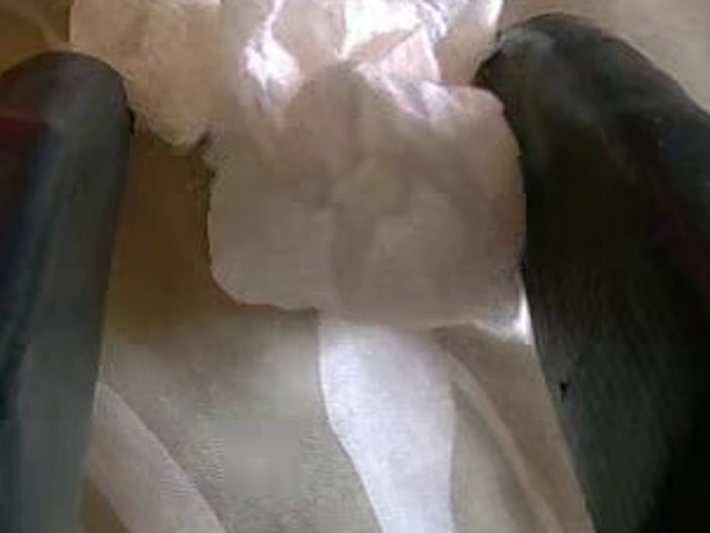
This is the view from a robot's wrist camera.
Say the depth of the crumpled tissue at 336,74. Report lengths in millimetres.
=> 93 millimetres.
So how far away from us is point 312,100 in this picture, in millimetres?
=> 93 millimetres.
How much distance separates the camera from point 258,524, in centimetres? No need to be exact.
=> 12 centimetres.
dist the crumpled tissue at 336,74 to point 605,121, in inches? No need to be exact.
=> 1 inch.
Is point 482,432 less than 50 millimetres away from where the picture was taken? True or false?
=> False.
